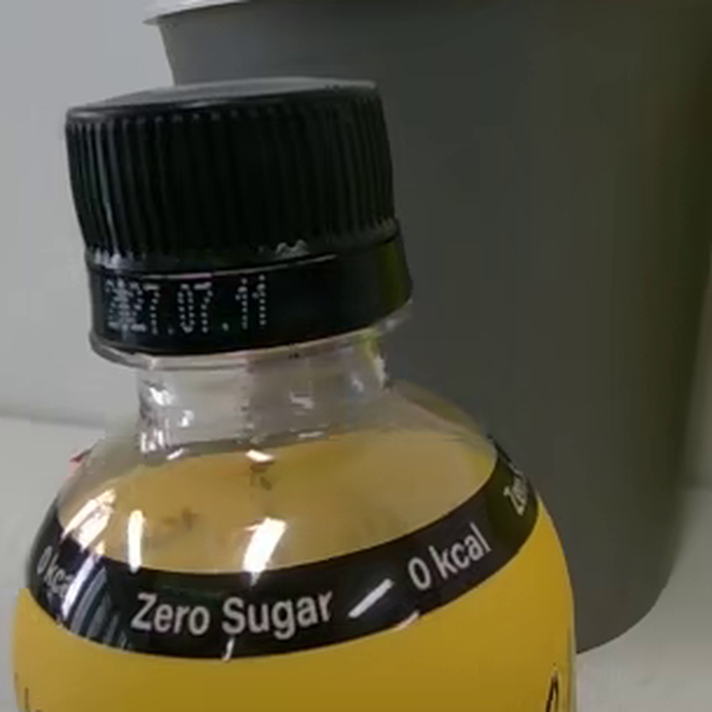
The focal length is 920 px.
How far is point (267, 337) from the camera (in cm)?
8.1
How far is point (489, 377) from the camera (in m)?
0.282
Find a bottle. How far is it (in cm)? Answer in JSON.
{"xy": [299, 701], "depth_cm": 7.7}
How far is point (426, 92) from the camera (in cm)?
23.8
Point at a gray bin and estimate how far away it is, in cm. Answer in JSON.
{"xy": [556, 183], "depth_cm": 25.8}
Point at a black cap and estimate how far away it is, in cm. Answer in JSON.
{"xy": [225, 213], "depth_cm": 7.8}
